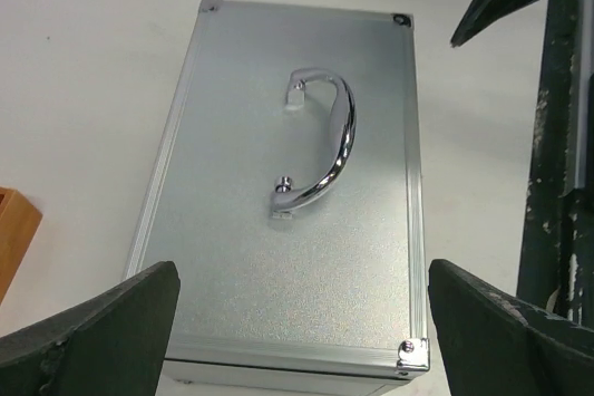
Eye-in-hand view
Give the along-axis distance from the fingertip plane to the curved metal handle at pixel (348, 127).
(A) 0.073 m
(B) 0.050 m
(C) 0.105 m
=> C
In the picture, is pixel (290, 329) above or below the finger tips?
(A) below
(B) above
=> A
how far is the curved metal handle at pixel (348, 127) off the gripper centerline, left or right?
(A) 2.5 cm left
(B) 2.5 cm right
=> B
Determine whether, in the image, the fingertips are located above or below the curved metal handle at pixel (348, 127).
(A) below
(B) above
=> A
